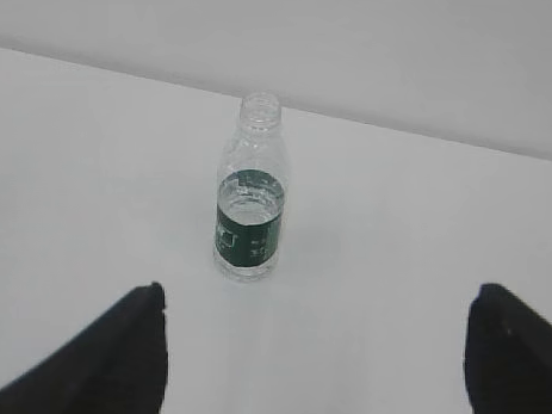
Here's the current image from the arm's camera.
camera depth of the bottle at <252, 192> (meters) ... 0.451
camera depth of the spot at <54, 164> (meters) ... 0.593
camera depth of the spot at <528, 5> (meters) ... 0.569
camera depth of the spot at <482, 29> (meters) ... 0.597
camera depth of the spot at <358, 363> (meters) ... 0.477
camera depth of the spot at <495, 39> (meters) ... 0.604
